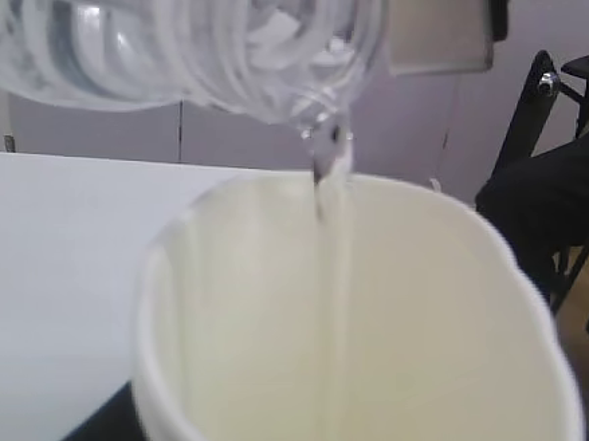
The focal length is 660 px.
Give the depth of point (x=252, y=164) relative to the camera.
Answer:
Point (x=252, y=164) sits about 167.7 cm away.
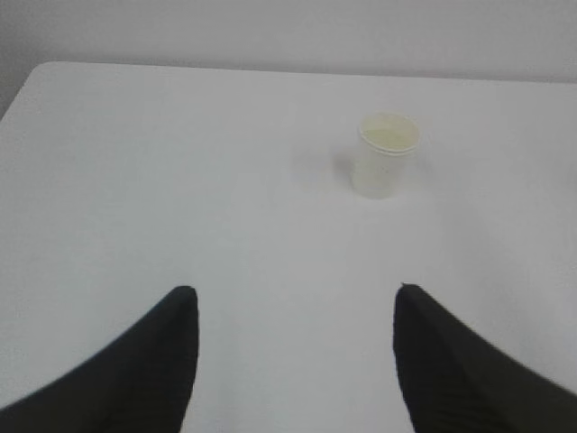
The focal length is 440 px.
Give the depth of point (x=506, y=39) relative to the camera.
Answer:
Point (x=506, y=39) sits about 73.2 cm away.
